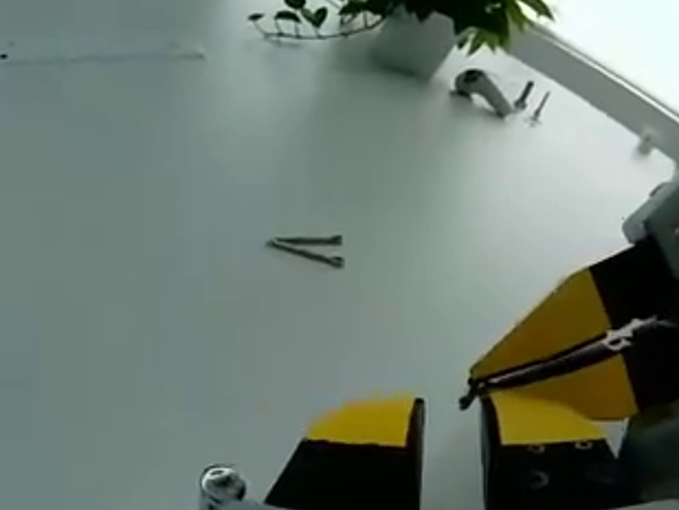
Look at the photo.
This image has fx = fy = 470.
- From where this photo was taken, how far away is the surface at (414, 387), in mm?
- 253mm
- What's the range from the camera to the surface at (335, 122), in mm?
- 502mm
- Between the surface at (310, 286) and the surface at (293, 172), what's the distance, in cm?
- 13.3cm
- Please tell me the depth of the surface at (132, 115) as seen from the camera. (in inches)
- 14.3in
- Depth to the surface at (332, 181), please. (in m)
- 0.400m
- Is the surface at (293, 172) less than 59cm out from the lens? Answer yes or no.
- yes
